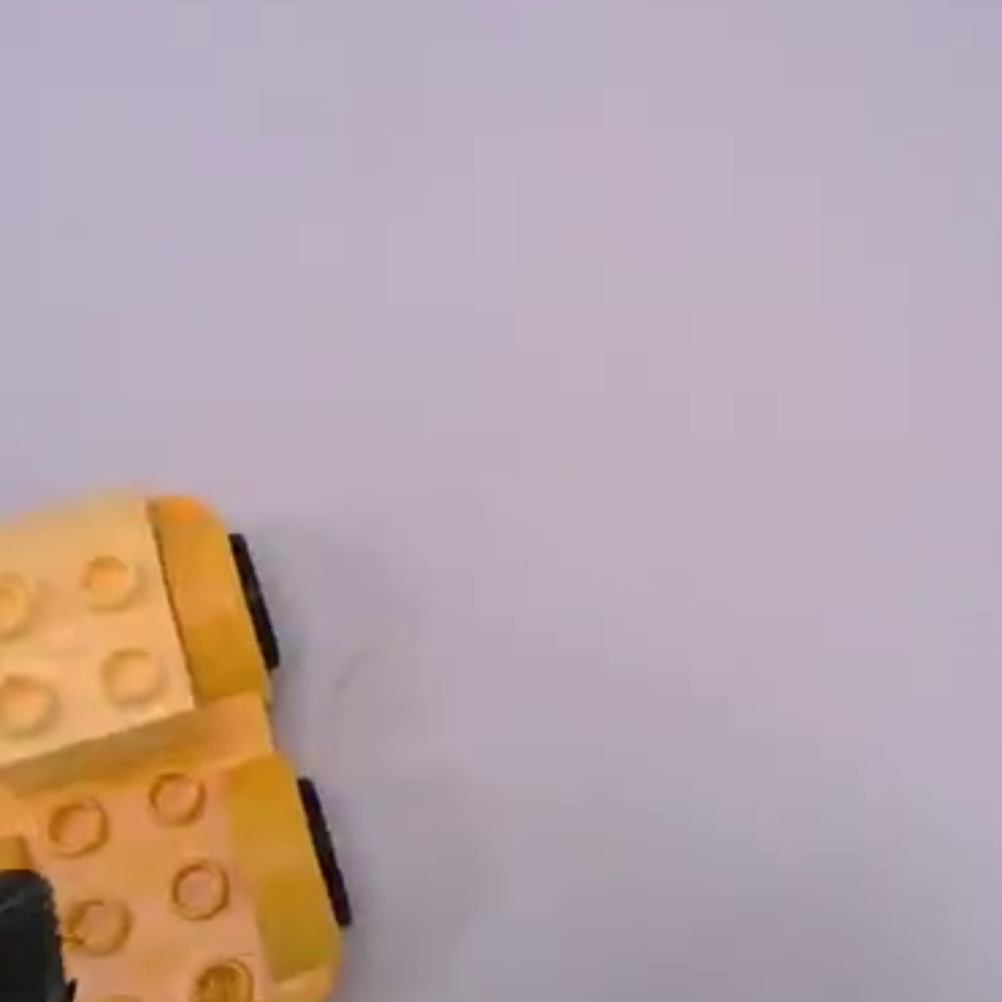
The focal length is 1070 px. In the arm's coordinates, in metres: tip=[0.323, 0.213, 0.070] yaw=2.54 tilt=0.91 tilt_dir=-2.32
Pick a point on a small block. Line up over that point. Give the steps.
Small block: at (69, 637)
Where the gripper would land: (464, 982)
Error right in the picture ~ -0.067 m
Error up in the picture ~ 0.048 m
Picture right, in the arm's axes = (cos(yaw), sin(yaw)) = (cos(2.54), sin(2.54)) = (-0.824, 0.566)
Picture up, in the arm's axes = (-sin(yaw), cos(yaw)) = (-0.566, -0.824)
Move = error right * picture right + error up * picture up = -0.067 * (-0.824, 0.566) + 0.048 * (-0.566, -0.824) = (0.028, -0.077) m
Goal = tip + move = (0.323, 0.213) + (0.028, -0.077) = (0.351, 0.136) m
Distance to move = sqrt(0.028**2 + (-0.077)**2) = 0.082 m
Lined up before the move (within 0.02 m)? 0.082 >= 0.02, so no
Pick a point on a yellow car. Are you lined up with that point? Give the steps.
Yellow car: at (115, 824)
Where the gripper would land: (464, 982)
Error right in the picture ~ -0.059 m
Error up in the picture ~ 0.022 m
Picture right, in the arm's axes = (cos(yaw), sin(yaw)) = (cos(2.54), sin(2.54)) = (-0.824, 0.566)
Picture up, in the arm's axes = (-sin(yaw), cos(yaw)) = (-0.566, -0.824)
Move = error right * picture right + error up * picture up = -0.059 * (-0.824, 0.566) + 0.022 * (-0.566, -0.824) = (0.036, -0.052) m
Goal = tip + move = (0.323, 0.213) + (0.036, -0.052) = (0.359, 0.161) m
Distance to move = sqrt(0.036**2 + (-0.052)**2) = 0.063 m
Lined up (within 0.02 m)? 0.063 >= 0.02, so no
